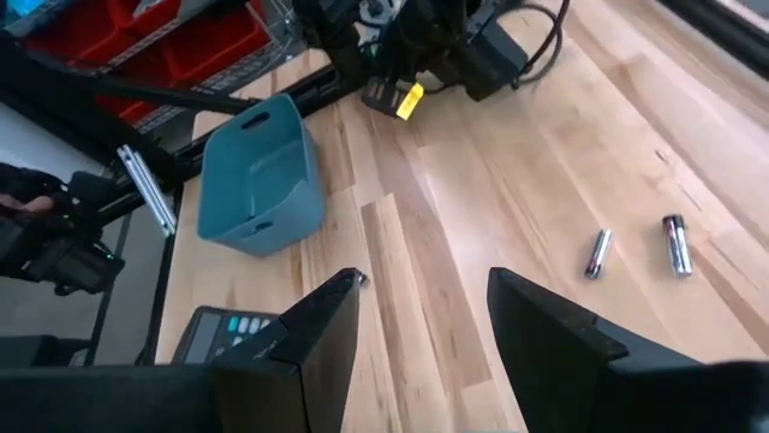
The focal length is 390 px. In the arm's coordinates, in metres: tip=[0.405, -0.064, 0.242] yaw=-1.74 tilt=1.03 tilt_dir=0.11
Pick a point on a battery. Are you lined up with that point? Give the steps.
Battery: at (674, 226)
Going straight down, the gripper lands at: (540, 416)
Offset right in the picture ≈ 0.133 m
Offset up in the picture ≈ 0.130 m
Picture right, in the arm's axes = (cos(yaw), sin(yaw)) = (cos(-1.74), sin(-1.74)) = (-0.168, -0.986)
Picture up, in the arm's axes = (-sin(yaw), cos(yaw)) = (0.986, -0.168)
Move = offset right × picture right + offset up × picture up = 0.133 × (-0.168, -0.986) + 0.130 × (0.986, -0.168) = (0.106, -0.153) m
Goal = tip + move = (0.405, -0.064) + (0.106, -0.153) = (0.511, -0.217) m
Length of the move = √(0.106² + (-0.153)²) = 0.186 m
Lined up (within 0.02 m)? 0.186 ≥ 0.02, so no
